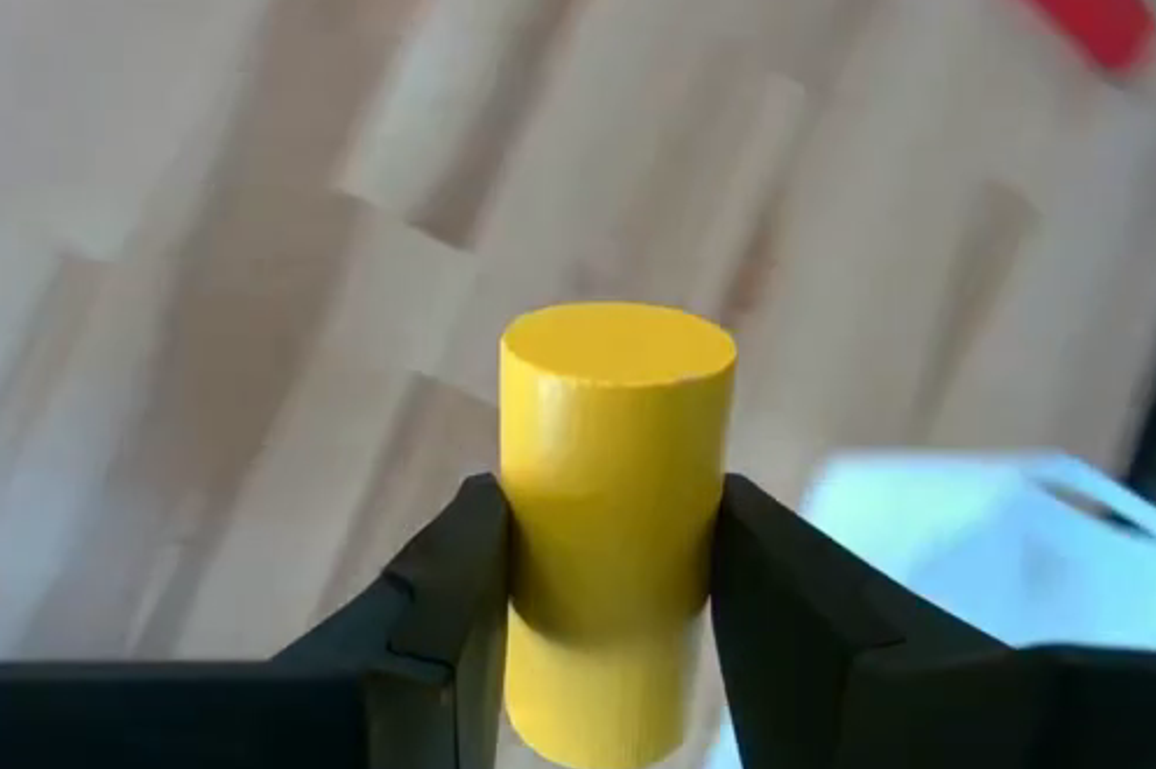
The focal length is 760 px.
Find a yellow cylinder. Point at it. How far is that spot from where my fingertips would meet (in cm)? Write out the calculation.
Where the fingertips would meet: pixel (608, 519), depth ≈ 11.0 cm
Yellow cylinder: pixel (618, 369), depth ≈ 8.6 cm
Forward = object depth - fingertip depth = 8.6 - 11.0 = -2.4 cm
Right of the fingertips ≈ -0.1 cm
Down from the fingertips ≈ -2.1 cm
Straight-line distance = √(forward² + right² + down²) = √((-2.4)² + (-0.1)² + (-2.1)²) = 3.2 cm
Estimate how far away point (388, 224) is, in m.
0.235
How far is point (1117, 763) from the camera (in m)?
0.040
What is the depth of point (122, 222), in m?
0.210
